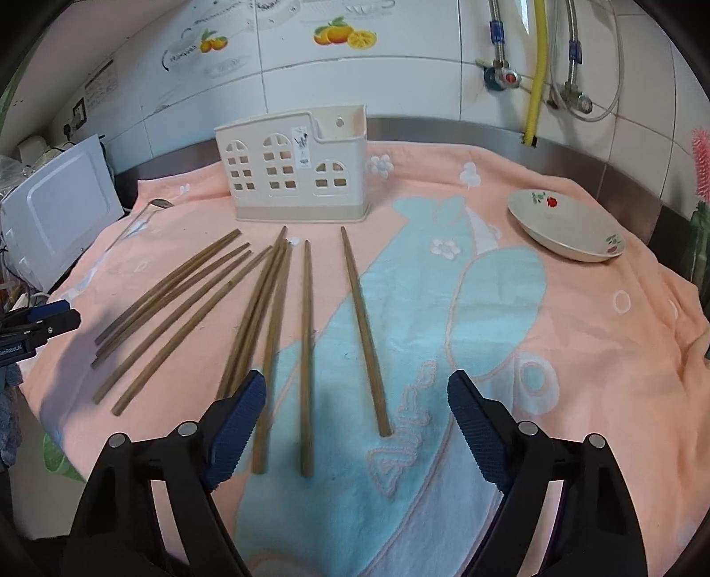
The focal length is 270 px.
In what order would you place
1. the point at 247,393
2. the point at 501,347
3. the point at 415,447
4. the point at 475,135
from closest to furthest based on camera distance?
the point at 247,393
the point at 415,447
the point at 501,347
the point at 475,135

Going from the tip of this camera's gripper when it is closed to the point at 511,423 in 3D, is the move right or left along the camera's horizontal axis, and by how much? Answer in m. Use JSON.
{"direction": "right", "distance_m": 0.049}

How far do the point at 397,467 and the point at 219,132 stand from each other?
0.390 metres

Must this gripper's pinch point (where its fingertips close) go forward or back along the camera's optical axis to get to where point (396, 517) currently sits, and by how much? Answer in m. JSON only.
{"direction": "back", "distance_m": 0.019}

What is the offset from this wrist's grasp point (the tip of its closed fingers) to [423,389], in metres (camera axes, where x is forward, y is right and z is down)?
(0.038, 0.043, 0.020)

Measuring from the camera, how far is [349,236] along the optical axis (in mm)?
307

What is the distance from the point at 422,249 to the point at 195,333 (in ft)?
0.781

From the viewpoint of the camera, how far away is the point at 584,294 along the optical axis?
0.683ft

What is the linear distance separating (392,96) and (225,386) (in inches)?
17.78

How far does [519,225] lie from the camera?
1.029 ft

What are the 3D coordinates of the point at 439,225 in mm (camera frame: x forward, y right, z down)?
(319, 107, -95)

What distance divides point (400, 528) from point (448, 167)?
45.1 centimetres

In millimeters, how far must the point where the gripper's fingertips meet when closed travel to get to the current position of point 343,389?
48

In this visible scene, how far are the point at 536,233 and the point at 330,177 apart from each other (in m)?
0.248

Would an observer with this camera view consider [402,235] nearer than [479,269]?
No

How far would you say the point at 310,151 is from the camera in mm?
270

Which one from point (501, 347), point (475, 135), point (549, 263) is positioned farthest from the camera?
point (475, 135)

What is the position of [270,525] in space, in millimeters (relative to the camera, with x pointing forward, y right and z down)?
(107, -46, 123)

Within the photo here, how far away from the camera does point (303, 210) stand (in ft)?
1.068

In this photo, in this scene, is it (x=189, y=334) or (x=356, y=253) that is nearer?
(x=189, y=334)

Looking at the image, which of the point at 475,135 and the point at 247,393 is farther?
the point at 475,135

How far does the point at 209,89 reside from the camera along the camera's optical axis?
1.133ft

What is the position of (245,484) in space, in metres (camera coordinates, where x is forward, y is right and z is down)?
(0.125, -0.064, 0.107)

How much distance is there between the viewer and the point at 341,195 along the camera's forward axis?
30.7cm

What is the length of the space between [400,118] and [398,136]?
3.3 centimetres

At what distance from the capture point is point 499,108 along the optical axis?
317 mm

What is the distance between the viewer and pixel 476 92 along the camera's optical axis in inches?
12.12
